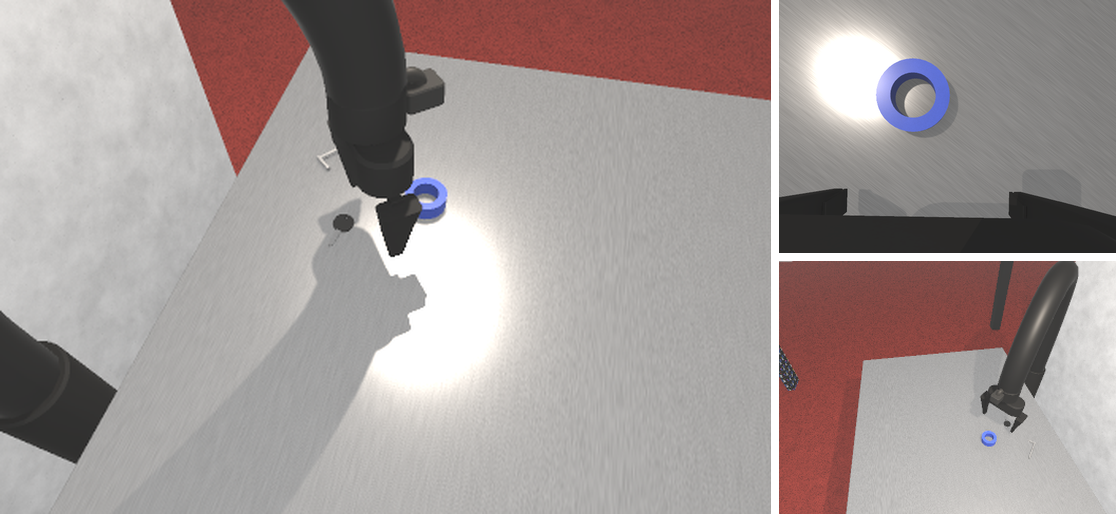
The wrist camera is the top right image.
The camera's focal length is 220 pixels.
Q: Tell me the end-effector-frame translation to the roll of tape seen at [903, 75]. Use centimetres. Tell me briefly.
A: Travel 1.9 centimeters to the left, 8.8 centimeters up and 0.7 centimeters forward.
